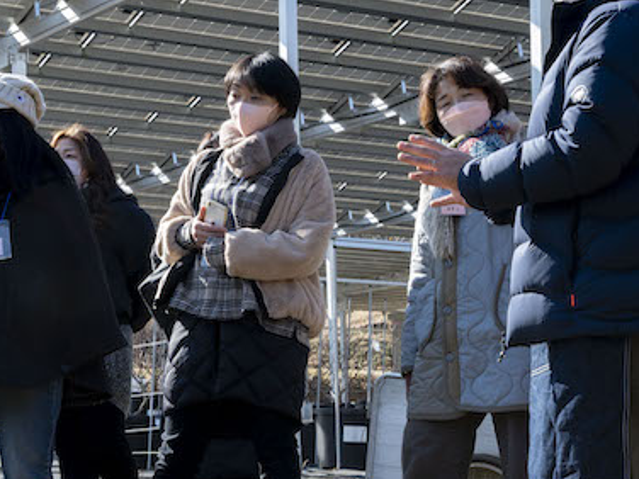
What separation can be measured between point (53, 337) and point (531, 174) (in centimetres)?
178

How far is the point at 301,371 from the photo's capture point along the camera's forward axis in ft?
16.6

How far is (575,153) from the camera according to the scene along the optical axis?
116 inches

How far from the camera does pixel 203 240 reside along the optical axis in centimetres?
489

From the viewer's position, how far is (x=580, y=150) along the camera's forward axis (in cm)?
295

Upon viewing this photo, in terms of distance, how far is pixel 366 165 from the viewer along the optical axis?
22341mm

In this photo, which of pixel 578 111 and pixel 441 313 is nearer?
pixel 578 111

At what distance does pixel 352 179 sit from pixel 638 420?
20554mm

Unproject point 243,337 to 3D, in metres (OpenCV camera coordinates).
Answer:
(-0.25, 0.32, 4.90)

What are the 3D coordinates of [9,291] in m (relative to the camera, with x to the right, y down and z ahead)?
(-0.89, 0.15, 4.27)

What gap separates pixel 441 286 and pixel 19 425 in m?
1.49

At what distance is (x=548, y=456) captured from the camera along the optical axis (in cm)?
299

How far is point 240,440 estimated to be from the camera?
17.4ft

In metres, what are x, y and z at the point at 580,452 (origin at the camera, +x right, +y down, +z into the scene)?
(0.52, 0.42, 2.93)

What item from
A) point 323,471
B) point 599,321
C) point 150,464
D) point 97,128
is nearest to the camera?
point 599,321

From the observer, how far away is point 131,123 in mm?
20175

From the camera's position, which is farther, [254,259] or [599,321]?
[254,259]

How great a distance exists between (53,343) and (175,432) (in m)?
0.81

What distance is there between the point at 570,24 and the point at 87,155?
9.42ft

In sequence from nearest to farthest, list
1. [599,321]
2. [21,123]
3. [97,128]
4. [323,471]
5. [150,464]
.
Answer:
[599,321]
[21,123]
[150,464]
[323,471]
[97,128]

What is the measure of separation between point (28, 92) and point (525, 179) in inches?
77.0

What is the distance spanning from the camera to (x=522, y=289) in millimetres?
3068

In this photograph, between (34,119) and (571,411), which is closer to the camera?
(571,411)
